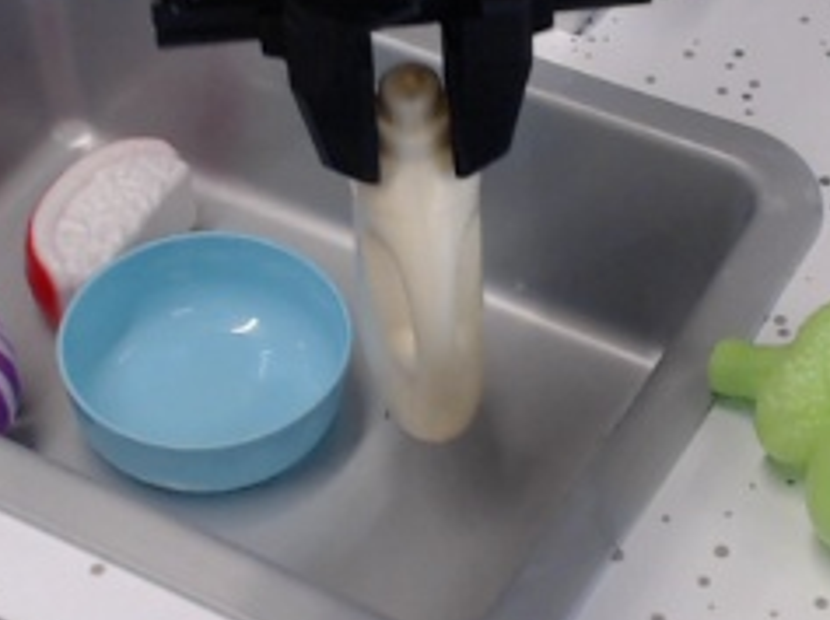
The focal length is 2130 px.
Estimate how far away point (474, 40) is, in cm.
42.0
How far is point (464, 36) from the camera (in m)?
0.419
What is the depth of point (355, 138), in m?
0.439
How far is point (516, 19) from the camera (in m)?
0.417
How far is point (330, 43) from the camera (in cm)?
41.6
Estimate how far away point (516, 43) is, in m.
0.422
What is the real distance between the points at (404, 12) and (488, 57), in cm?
1.9
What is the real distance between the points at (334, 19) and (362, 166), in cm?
4.3
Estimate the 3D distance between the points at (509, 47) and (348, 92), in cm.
3.4
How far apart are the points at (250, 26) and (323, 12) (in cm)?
1.9
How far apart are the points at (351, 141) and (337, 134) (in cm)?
0.4
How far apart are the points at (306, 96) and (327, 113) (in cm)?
0.7
